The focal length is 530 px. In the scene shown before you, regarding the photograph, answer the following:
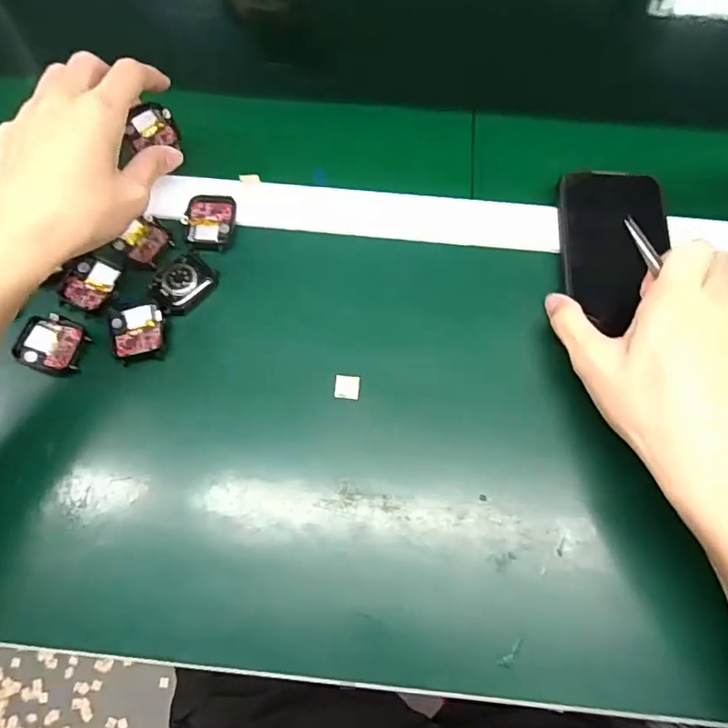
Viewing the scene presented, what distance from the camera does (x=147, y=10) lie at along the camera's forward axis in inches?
39.40

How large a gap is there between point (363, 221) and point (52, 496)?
288mm

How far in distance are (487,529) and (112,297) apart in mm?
301

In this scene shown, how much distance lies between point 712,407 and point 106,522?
36.0cm

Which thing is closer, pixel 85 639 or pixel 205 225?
pixel 85 639

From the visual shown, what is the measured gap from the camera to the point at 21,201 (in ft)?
1.016

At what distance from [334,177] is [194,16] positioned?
34.26 inches

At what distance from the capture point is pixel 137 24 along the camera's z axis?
100.1 centimetres

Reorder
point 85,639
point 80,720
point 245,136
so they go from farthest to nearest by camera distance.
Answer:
point 80,720 → point 245,136 → point 85,639

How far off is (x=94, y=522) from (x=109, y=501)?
0.048 ft

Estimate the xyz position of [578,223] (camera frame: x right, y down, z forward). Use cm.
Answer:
(15.9, -10.4, 39.1)

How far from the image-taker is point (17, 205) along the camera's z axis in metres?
0.309

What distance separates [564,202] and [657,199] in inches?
2.73

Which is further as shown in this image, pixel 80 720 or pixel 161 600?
pixel 80 720

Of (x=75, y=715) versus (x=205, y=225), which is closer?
(x=205, y=225)

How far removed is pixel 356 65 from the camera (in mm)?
1316

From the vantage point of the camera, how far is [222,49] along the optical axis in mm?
1166

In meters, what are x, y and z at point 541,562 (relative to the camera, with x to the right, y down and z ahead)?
(0.109, 0.122, 0.322)

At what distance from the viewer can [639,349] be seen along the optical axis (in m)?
0.307

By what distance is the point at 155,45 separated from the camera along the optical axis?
3.450ft

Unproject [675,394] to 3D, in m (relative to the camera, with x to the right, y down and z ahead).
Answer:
(0.172, 0.017, 0.289)

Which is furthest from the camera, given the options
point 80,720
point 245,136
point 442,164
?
point 80,720

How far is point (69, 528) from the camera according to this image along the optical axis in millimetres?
326
